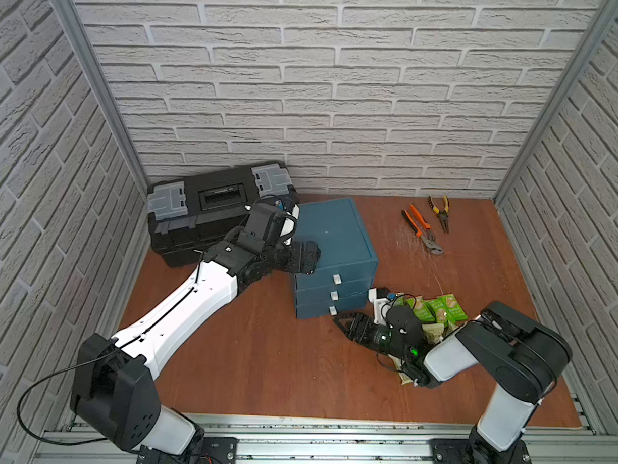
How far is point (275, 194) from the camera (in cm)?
99.3
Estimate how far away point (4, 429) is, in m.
0.68
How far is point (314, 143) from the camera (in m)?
1.11
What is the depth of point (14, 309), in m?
0.69
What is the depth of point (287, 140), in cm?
110.3
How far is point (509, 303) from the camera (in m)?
0.99
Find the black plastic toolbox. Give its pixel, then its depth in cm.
(187, 218), 94.2 cm
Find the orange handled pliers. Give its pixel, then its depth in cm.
(422, 228), 114.9 cm
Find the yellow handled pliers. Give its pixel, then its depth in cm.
(444, 219), 117.0 cm
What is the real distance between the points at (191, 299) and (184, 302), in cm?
1.1
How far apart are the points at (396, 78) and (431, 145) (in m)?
0.26
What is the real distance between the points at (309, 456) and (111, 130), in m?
0.98
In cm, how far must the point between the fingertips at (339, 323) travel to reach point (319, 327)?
5.6
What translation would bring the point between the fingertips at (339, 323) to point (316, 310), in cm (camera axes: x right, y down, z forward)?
-5.8, -3.3, 0.1
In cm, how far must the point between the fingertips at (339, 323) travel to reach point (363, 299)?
8.7
